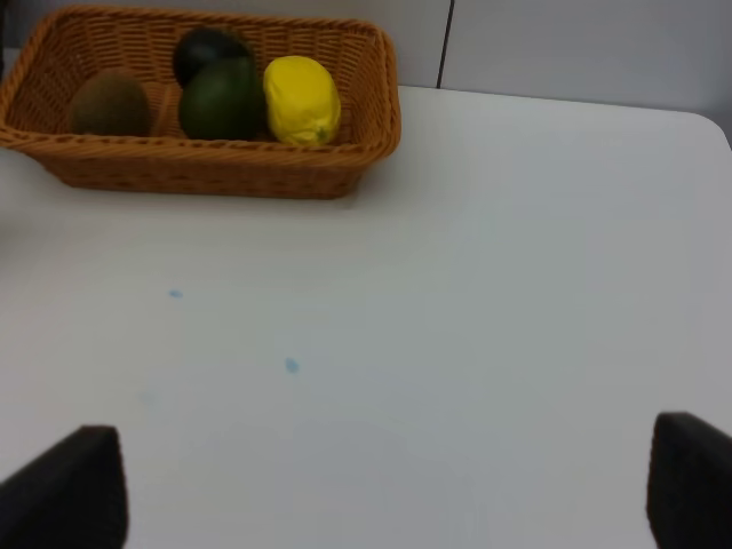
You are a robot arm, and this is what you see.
Find the distance between the orange basket at <196, 172> and the camera.
A. 52.3 cm B. 75.4 cm
A
How far into the scene is the point at <77, 368>, counting from the camera?
A. 67.0 cm B. 43.9 cm
B
Work out how far the point at <112, 515> is from the camera's viewpoint.
A. 2.4 cm B. 5.2 cm C. 11.4 cm
C
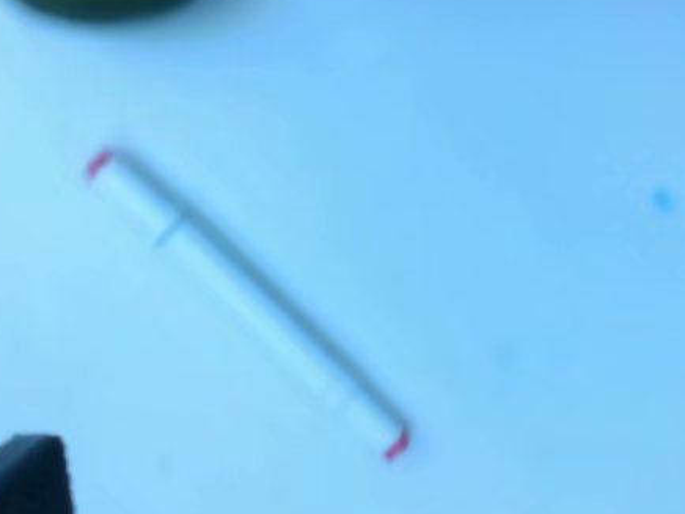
Find the distance between the white marker at <249, 304> and the camera.
A. 12.5 cm B. 34.8 cm C. 20.9 cm D. 7.5 cm
B
How far into the scene is the point at <670, 305>, counting from the camera?
A. 34.8 cm B. 52.0 cm
A
Work out how far the point at <674, 253> is from the camera's viewpoint.
A. 13.4 cm B. 21.5 cm C. 34.6 cm
C
